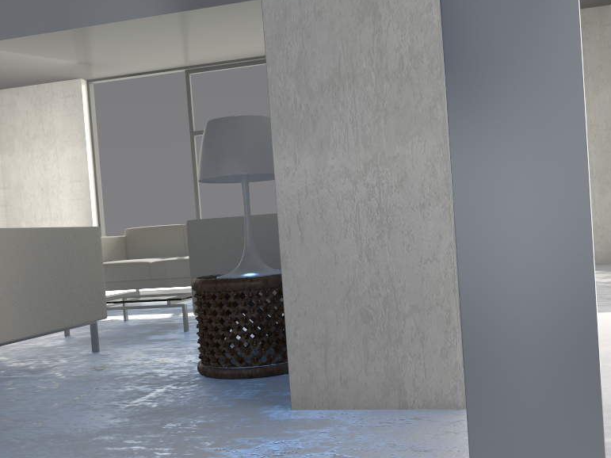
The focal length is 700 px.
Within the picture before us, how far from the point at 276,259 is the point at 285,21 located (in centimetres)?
138

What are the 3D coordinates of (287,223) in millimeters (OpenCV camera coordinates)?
(-50, -16, 1945)

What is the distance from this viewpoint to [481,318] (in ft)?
1.77

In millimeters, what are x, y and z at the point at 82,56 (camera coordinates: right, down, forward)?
(-2318, -1789, 7520)

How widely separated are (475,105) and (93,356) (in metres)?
2.98

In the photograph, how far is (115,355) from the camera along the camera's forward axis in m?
3.23

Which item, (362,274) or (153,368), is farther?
(153,368)

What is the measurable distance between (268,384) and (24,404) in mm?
790

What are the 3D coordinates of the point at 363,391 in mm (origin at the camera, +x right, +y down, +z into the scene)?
(157, 440, 1888)

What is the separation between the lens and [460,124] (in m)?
0.54

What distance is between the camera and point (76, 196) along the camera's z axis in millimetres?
8502

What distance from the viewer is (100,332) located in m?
4.17

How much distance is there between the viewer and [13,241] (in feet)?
9.22

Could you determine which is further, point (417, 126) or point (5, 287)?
point (5, 287)

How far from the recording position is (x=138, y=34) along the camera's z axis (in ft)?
22.5

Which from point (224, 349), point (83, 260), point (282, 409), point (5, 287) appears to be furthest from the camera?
point (83, 260)

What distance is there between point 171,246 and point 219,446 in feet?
15.2

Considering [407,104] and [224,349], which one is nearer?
[407,104]

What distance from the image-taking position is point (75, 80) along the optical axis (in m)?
8.48

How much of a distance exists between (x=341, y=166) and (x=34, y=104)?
7641 mm

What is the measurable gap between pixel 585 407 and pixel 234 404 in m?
1.66

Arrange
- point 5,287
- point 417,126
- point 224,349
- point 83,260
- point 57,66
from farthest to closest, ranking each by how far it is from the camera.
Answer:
point 57,66
point 83,260
point 5,287
point 224,349
point 417,126

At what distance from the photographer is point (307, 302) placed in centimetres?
193
